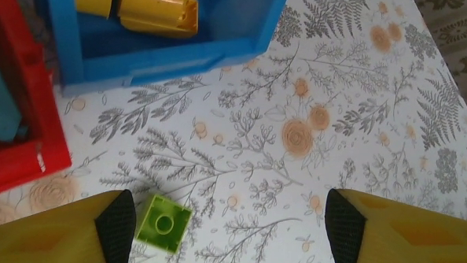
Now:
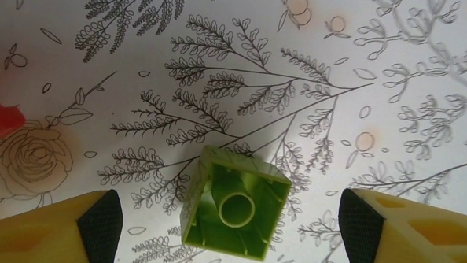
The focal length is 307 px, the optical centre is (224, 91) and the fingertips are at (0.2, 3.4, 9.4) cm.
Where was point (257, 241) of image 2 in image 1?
[173, 243]
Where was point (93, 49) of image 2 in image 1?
[98, 138]
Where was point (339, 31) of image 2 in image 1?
[219, 142]
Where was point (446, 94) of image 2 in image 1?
[272, 179]
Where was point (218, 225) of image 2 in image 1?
[153, 236]
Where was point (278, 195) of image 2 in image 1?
[185, 217]
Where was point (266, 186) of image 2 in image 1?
[179, 213]
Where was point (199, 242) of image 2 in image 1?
[144, 239]
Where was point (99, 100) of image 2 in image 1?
[96, 165]
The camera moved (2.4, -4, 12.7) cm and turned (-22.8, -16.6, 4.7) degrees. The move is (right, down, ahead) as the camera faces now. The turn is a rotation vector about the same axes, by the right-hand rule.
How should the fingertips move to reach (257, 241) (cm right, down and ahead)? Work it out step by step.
Match in image 1: (173, 243)
Lens distortion: small
With the camera's turn undone = (173, 243) rotated by (22.8, 16.6, -4.7) degrees = (271, 109)
Parallax in y = 109 - 241 = -132 px
Pixels from centre = 109 - 91 = 18 px
Depth = (focal length * move down - pixels from centre * move ahead) / parallax = (307 * (-4) - 18 * 12.7) / (-132) = (-1228 - 228.6) / (-132) = -1456.6 / (-132) = 11.0 cm
Right of the camera = (x - centre x) * depth / focal length = (257 - 224) * 11.0 / 307 = 1.2 cm
Down from the camera = (y - centre y) * depth / focal length = (241 - 91) * 11.0 / 307 = 5.4 cm
From the fingertips = (right, down, depth) - fingertips = (1.2, 5.4, 11.0) - (0.2, 3.4, 9.4) = (1.0, 2.0, 1.6) cm
Would the fingertips close on that exact spot? no
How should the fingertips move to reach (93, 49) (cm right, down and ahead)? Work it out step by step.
Match in image 1: (98, 138)
Lens distortion: small
With the camera's turn undone = (98, 138) rotated by (22.8, 16.6, -4.7) degrees = (192, 20)
Parallax in x = 192 - 93 = 99 px
Pixels from centre = 192 - 224 = -32 px
Depth = (focal length * move right - pixels from centre * move ahead) / parallax = (307 * 2.4 - (-32) * 12.7) / 99 = (736.8 - (-406.4)) / 99 = 1143.2 / 99 = 11.5 cm
Right of the camera = (x - centre x) * depth / focal length = (93 - 224) * 11.5 / 307 = -4.9 cm
Down from the camera = (y - centre y) * depth / focal length = (49 - 91) * 11.5 / 307 = -1.6 cm
From the fingertips = (right, down, depth) - fingertips = (-4.9, -1.6, 11.5) - (0.2, 3.4, 9.4) = (-5.1, -5.0, 2.1) cm
Would the fingertips close on that exact spot? no
